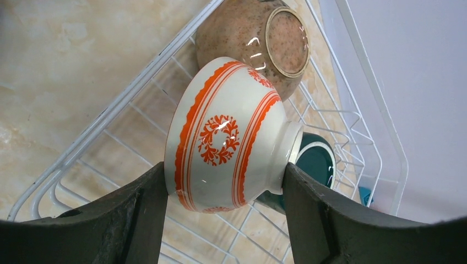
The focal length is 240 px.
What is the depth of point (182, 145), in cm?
12.3
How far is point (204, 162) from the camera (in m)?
0.124
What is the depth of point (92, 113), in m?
0.205
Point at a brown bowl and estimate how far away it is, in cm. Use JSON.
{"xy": [251, 31], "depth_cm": 20.7}
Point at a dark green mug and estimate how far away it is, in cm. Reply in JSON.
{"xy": [315, 162], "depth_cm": 22.4}
